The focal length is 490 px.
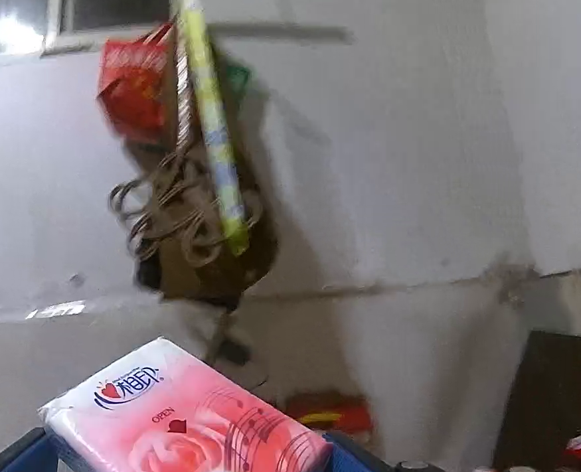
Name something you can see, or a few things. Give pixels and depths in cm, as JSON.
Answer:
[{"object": "pink tissue pack", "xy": [195, 447], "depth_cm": 11.2}]

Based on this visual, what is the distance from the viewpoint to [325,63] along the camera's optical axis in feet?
4.181

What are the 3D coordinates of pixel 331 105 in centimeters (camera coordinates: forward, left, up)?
(125.8, -11.5, 33.8)

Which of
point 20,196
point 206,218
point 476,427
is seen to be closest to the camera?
point 206,218

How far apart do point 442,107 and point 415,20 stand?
281 mm

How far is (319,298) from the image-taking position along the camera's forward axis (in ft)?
3.869

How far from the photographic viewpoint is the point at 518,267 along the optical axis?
129.8 centimetres

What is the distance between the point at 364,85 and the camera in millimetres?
1284

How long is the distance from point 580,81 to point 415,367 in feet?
2.768

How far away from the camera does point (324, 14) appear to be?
4.265 feet

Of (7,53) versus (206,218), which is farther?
(7,53)

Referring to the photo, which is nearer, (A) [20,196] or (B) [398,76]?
(A) [20,196]

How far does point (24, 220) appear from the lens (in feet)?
3.513

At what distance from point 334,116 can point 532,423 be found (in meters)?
0.912

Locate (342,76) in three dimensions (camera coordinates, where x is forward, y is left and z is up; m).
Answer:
(1.277, -0.150, 0.426)

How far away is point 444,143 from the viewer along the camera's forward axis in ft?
4.268

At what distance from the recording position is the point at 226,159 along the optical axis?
2.935ft

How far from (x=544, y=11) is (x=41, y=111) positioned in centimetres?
135.2
